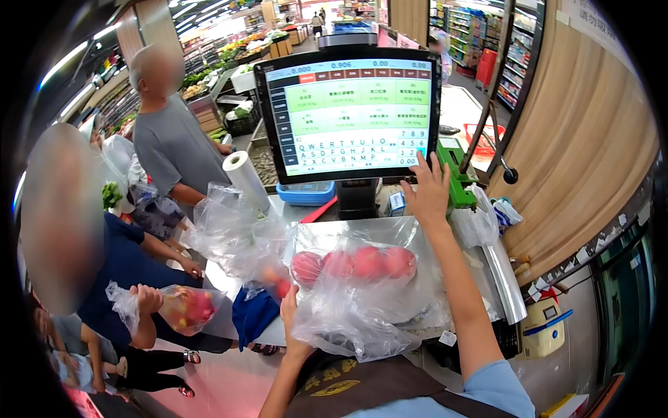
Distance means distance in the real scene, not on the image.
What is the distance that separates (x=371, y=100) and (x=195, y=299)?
62.9 centimetres

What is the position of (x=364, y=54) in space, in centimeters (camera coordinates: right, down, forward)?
(3.9, -26.5, 28.0)

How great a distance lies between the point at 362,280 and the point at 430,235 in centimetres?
16.2

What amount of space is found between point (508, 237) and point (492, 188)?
21.2 centimetres

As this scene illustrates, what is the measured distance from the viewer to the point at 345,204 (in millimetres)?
658

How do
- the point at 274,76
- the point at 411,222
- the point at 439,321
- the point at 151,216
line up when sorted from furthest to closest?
the point at 151,216 > the point at 411,222 > the point at 439,321 > the point at 274,76

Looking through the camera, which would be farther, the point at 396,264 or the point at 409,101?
the point at 396,264

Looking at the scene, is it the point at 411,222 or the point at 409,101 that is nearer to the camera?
the point at 409,101

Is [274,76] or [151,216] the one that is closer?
[274,76]

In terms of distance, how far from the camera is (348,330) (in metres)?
0.29

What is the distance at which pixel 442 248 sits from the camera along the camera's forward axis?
37.3cm

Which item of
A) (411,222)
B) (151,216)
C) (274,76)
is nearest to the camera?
(274,76)

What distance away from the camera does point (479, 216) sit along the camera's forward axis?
0.64 meters

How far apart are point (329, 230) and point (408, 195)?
25.3 cm

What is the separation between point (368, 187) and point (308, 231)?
0.21 meters

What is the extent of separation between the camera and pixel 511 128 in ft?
1.72

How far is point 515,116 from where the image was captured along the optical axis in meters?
0.48

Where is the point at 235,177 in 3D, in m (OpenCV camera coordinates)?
(-0.367, -0.131, 0.667)

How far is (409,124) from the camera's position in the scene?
1.247ft

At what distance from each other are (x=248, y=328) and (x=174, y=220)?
1447 millimetres

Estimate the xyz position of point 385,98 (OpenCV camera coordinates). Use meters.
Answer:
(0.083, -0.217, 0.348)

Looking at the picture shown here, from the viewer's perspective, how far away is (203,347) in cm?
70.0

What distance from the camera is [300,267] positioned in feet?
1.47
